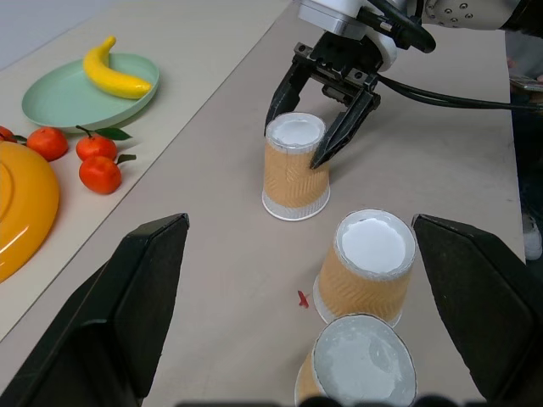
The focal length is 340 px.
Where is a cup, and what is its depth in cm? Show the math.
Location: (297, 190)
Opposite edges: (296, 113), (296, 220)
Span in the image = 220 - 113 = 107 px
Physical span: about 10.1 cm
Depth = focal length * physical span / span in the image = 340 * 10.1 / 107 = 32.1 cm
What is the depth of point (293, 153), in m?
0.28
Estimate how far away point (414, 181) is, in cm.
35.0
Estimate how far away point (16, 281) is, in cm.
30.6
